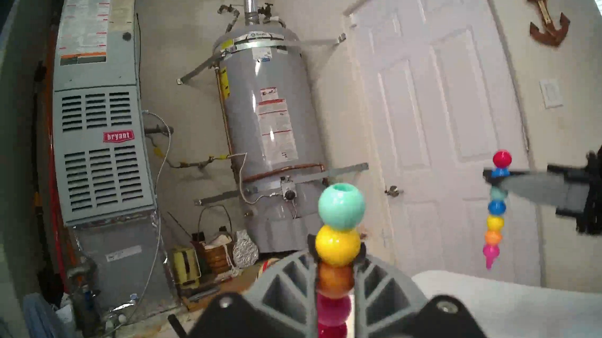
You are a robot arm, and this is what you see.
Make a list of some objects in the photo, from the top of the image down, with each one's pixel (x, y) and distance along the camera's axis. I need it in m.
1. gray water heater: [265, 92]; 1.511 m
2. white light switch: [551, 95]; 0.872 m
3. wicker basket: [217, 258]; 1.359 m

